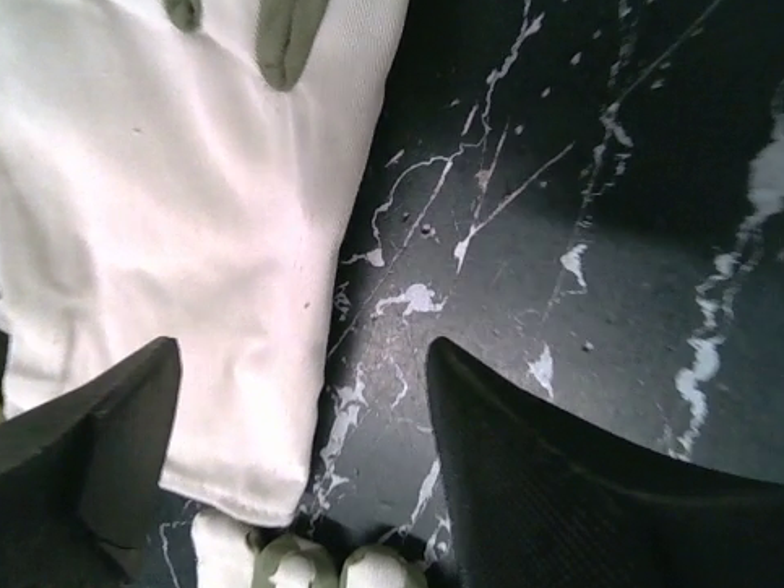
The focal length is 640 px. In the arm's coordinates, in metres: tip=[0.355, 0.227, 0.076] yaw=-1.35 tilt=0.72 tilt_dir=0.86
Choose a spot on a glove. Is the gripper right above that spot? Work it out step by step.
Glove: at (156, 112)
Spot straight below the gripper: (392, 280)
Error right in the image ≈ -0.067 m
Error up in the image ≈ 0.050 m
Image right, in the arm's axes = (cos(yaw), sin(yaw)) = (cos(-1.35), sin(-1.35)) = (0.219, -0.976)
Image up, in the arm's axes = (-sin(yaw), cos(yaw)) = (0.976, 0.219)
Move = error right × image right + error up × image up = -0.067 × (0.219, -0.976) + 0.050 × (0.976, 0.219) = (0.034, 0.076) m
Goal = tip + move = (0.355, 0.227) + (0.034, 0.076) = (0.389, 0.303) m
Length of the move = √(0.034² + 0.076²) = 0.083 m
Lined up (within 0.02 m)? 0.083 ≥ 0.02, so no
